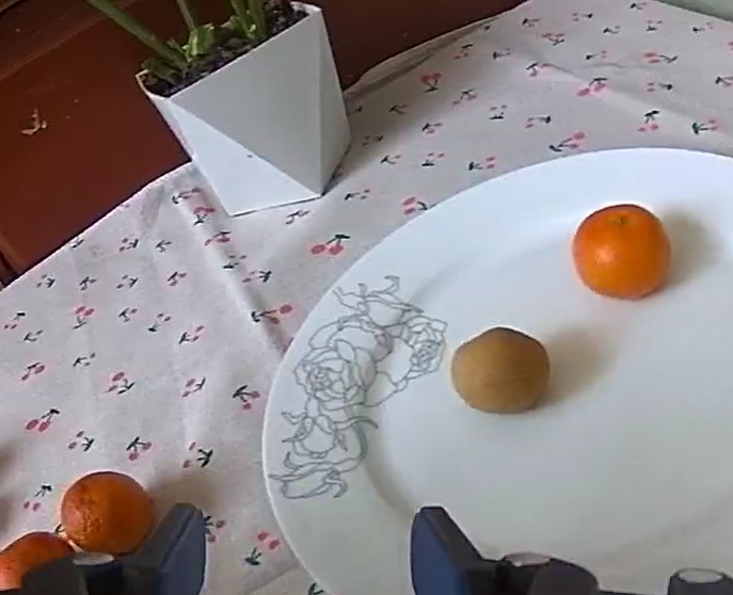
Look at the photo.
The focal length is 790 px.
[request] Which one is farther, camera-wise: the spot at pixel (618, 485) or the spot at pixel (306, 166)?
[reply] Farther: the spot at pixel (306, 166)
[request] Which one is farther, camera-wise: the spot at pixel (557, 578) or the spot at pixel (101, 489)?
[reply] Farther: the spot at pixel (101, 489)
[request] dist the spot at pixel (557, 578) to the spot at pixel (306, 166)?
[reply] Around 32.2 centimeters.
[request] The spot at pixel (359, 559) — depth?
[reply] 20.9 centimeters from the camera.
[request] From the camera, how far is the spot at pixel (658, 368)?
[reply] I'd say 23.2 centimeters.
